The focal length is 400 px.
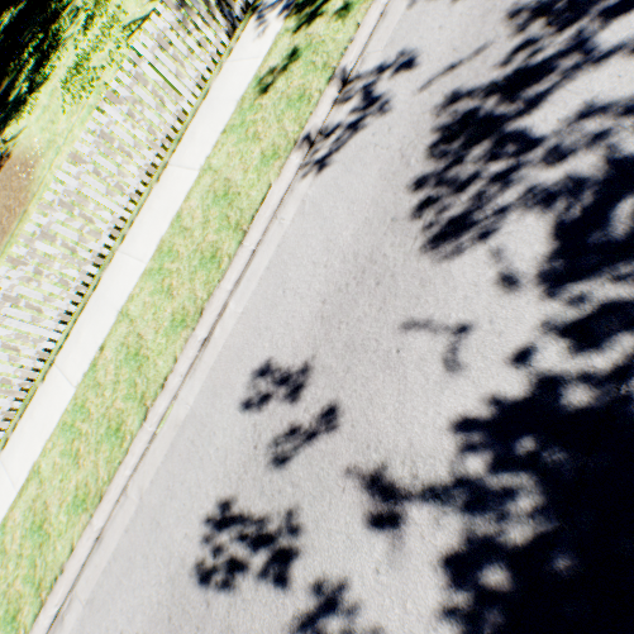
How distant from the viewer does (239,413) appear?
4.66 m

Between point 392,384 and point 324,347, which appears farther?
point 324,347

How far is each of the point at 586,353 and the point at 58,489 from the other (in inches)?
265

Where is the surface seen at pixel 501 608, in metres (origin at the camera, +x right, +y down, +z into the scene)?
(1.28, 2.01, 2.61)

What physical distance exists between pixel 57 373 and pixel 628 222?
8.12m

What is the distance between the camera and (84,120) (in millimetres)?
11629

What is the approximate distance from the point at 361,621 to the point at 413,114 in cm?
520

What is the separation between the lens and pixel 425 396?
348 cm

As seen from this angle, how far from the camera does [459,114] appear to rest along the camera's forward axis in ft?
14.6

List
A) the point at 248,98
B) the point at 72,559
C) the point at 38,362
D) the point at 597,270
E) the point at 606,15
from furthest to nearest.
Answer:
the point at 38,362
the point at 248,98
the point at 72,559
the point at 606,15
the point at 597,270

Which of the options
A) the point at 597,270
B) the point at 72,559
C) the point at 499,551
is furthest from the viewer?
the point at 72,559

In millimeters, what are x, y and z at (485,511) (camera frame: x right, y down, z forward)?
(1270, 1470, 2885)

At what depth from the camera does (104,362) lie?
6441 mm

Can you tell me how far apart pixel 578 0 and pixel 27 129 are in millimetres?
16404

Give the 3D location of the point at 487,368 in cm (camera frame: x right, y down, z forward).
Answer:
(143, 44, 326)

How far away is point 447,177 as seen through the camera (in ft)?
13.9

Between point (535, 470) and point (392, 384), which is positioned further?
point (392, 384)

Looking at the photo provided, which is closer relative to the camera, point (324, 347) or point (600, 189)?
point (600, 189)

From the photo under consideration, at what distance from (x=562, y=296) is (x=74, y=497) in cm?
636

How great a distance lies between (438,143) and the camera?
446cm

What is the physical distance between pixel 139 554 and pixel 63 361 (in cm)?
386

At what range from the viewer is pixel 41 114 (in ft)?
47.1

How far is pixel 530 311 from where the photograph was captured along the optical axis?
10.6 feet
